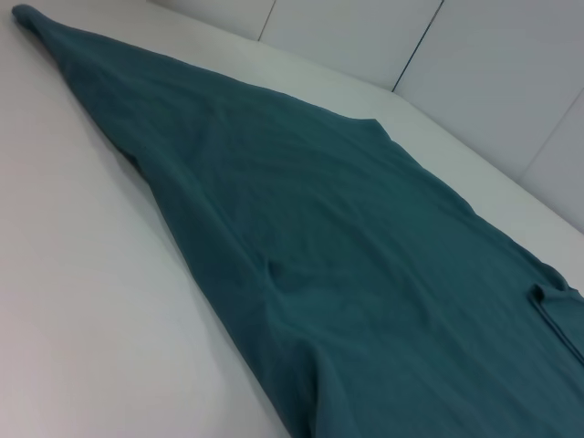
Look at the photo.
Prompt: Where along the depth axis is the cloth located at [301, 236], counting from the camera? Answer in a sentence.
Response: The estimated depth of the cloth located at [301, 236] from the camera is 17.0 inches.

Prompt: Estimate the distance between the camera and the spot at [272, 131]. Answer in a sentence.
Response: The z-distance from the camera to the spot at [272, 131] is 24.6 inches.

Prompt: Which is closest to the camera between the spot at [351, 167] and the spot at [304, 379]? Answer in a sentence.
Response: Checking the spot at [351, 167] against the spot at [304, 379], the one with less depth is the spot at [304, 379].

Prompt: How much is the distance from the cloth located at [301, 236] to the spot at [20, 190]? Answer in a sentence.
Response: The segment joining the cloth located at [301, 236] and the spot at [20, 190] has a length of 7.8 inches.

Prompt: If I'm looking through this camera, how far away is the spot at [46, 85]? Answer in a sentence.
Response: The camera is separated from the spot at [46, 85] by 18.4 inches.

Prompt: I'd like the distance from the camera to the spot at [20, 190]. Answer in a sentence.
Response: In camera coordinates, the spot at [20, 190] has a depth of 12.8 inches.

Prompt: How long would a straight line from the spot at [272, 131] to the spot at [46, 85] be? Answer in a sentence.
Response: A straight line from the spot at [272, 131] to the spot at [46, 85] would be 9.5 inches long.

